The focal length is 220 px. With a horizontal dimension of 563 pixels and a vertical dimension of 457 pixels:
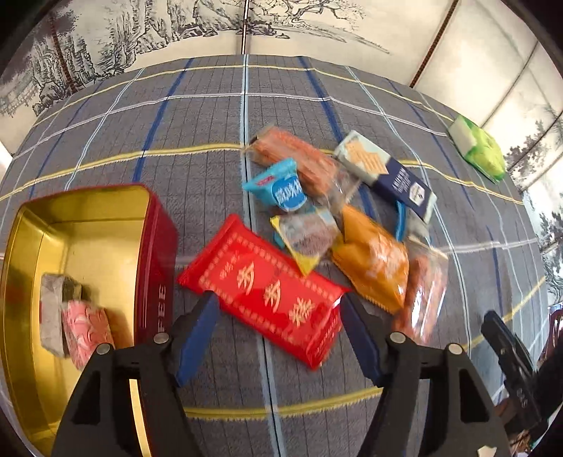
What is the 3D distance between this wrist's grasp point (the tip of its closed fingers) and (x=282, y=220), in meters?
0.049

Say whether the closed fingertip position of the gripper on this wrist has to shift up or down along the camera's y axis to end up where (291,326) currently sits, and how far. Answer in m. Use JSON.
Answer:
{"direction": "down", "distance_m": 0.019}

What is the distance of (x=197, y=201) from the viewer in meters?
0.163

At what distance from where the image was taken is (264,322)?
12.5 centimetres

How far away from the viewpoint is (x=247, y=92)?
0.236 meters

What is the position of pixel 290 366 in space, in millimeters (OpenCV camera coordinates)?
(7, 85, 127)

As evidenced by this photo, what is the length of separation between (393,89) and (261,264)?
457 millimetres

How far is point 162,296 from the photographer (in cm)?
11.2

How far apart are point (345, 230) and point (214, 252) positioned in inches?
3.71

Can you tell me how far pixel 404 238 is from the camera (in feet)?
0.513

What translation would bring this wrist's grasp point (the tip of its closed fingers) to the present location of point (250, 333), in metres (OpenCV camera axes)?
(-0.019, 0.028, 0.002)

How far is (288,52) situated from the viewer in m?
0.394

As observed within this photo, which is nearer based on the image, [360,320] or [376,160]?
[360,320]

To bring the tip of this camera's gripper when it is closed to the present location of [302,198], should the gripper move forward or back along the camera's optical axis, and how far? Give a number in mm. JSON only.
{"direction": "forward", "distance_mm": 19}

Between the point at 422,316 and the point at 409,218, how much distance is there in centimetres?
8.3

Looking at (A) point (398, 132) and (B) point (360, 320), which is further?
(A) point (398, 132)

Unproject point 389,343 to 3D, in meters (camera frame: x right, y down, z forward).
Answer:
(0.042, 0.040, 0.068)

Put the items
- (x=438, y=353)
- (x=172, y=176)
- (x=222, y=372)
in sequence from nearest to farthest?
(x=438, y=353)
(x=222, y=372)
(x=172, y=176)

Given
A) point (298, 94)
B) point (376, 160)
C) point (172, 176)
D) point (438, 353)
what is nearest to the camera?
point (438, 353)

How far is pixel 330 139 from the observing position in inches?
8.48

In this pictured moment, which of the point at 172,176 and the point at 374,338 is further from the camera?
the point at 172,176

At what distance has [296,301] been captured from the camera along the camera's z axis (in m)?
0.130

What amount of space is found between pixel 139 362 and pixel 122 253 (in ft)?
0.380

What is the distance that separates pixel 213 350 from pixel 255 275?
0.193 ft

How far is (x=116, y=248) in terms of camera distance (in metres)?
0.138

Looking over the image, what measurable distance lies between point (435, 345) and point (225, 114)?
0.321 metres

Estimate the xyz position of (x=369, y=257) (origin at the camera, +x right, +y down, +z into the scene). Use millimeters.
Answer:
(58, 12, 131)
